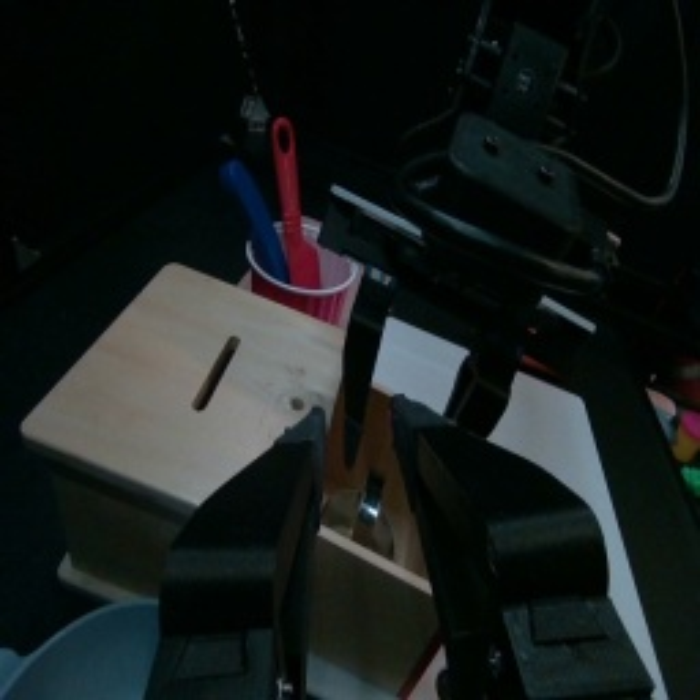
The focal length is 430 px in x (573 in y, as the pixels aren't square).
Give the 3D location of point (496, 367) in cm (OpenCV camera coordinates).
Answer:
(7.0, 0.6, 20.6)

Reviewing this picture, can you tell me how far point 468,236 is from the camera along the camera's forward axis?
0.511 ft

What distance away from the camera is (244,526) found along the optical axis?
79mm

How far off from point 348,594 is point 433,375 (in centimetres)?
30.3

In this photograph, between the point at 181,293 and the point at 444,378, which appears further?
the point at 444,378

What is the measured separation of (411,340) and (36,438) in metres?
0.417

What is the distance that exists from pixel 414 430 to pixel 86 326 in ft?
1.376

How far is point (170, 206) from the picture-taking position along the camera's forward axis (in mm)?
620

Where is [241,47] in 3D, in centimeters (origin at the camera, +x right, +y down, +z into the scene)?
(-22.1, -46.7, 86.9)

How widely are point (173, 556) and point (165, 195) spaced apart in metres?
0.648

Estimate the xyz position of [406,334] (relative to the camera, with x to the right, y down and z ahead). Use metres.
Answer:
(0.073, -0.016, 0.557)

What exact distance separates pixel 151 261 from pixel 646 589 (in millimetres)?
593

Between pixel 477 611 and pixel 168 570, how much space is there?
0.071 m

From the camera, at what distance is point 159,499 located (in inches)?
8.33

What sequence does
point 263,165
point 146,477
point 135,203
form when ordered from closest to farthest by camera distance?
point 146,477
point 135,203
point 263,165

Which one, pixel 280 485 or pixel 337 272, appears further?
pixel 337 272

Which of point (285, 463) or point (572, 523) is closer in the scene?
point (572, 523)

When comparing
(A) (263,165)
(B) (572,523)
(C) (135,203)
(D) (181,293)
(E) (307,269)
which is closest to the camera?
(B) (572,523)

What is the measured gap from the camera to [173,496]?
0.210 metres

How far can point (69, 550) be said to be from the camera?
0.861 feet

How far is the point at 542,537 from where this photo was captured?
0.072 metres

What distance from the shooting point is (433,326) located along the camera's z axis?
59.3 cm

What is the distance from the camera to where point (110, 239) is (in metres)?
0.532
